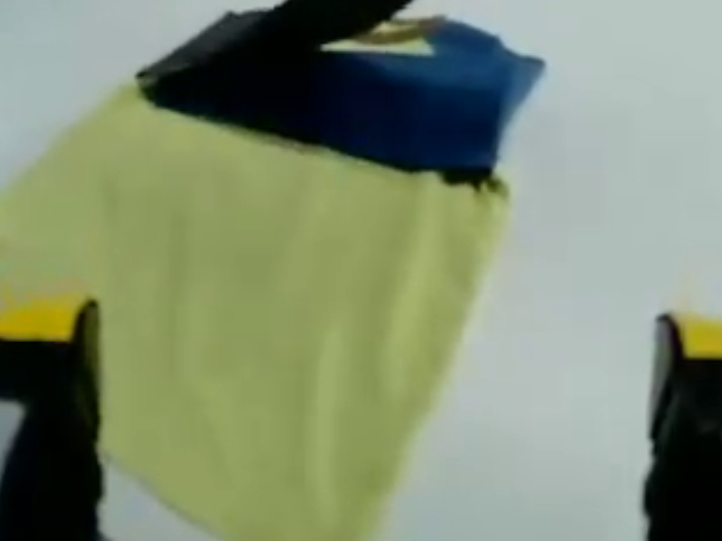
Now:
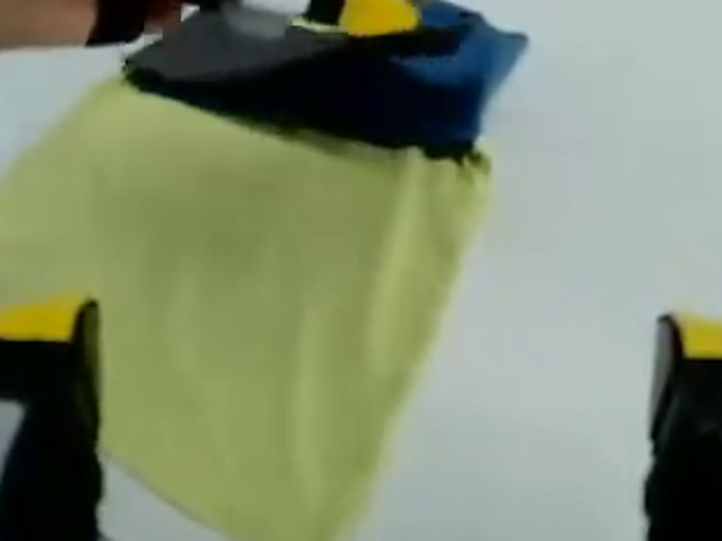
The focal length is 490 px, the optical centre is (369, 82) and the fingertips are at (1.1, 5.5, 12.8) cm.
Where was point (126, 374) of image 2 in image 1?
[135, 383]
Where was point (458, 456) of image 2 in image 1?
[472, 474]
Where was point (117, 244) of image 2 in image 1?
[127, 254]
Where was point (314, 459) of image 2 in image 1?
[328, 475]
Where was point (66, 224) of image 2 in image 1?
[76, 232]
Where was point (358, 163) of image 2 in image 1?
[375, 185]
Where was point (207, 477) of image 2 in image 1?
[217, 488]
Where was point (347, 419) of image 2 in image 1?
[362, 436]
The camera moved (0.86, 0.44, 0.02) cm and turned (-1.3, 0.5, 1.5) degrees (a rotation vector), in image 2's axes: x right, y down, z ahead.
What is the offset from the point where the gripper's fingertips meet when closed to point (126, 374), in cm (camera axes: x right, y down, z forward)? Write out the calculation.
In image 1: (135, 383)
Lens distortion: too large to triangulate
Depth ≈ 19.4 cm
Right of the camera ≈ -12.4 cm
Down from the camera ≈ 14.9 cm
Offset = (right, down, depth) − fingertips = (-12.4, 14.9, 19.4) − (1.1, 5.5, 12.8) = (-13.5, 9.4, 6.6) cm
If I closed now, would that point be between the fingertips? no
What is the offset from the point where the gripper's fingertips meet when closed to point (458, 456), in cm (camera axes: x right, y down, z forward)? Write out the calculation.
In image 1: (472, 474)
Lens distortion: too large to triangulate
Depth ≈ 15.4 cm
Right of the camera ≈ 3.6 cm
Down from the camera ≈ 15.2 cm
Offset = (right, down, depth) − fingertips = (3.6, 15.2, 15.4) − (1.1, 5.5, 12.8) = (2.5, 9.7, 2.6) cm
If I closed now, would that point be between the fingertips? no
